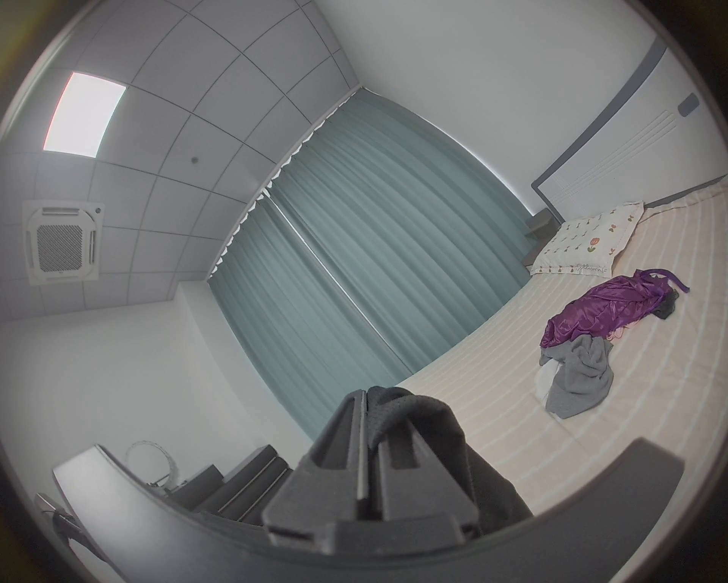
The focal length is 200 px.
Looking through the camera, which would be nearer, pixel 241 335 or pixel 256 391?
pixel 256 391

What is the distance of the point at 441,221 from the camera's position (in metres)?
1.512

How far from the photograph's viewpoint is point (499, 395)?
542 mm

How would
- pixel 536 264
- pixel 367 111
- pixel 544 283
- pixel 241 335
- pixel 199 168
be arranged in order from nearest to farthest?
pixel 544 283 → pixel 536 264 → pixel 199 168 → pixel 367 111 → pixel 241 335

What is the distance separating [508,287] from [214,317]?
10.963ft

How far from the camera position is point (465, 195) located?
143.5 centimetres

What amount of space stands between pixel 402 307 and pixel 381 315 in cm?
19.8

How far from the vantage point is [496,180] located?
133.5 cm

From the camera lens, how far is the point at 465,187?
1.427 meters

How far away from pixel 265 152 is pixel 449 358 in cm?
253.4

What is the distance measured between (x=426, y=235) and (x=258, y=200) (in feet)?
6.578

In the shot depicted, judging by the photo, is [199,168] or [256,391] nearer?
[199,168]

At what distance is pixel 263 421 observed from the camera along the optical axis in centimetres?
186.0

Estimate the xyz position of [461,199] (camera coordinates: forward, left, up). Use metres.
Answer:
(1.448, -0.819, 0.767)

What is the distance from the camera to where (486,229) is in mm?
1408

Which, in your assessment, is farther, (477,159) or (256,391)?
(256,391)

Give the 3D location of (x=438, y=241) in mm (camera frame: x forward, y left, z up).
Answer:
(1534, -613, 416)

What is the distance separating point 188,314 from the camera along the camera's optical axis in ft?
6.525

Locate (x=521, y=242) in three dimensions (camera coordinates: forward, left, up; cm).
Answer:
(132.7, -130.9, 40.5)

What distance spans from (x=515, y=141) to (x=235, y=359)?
339.0cm

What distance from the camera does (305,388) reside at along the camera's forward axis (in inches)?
80.28

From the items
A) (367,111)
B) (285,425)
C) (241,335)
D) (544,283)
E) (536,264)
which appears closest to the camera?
(544,283)

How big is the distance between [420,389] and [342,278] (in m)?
1.157
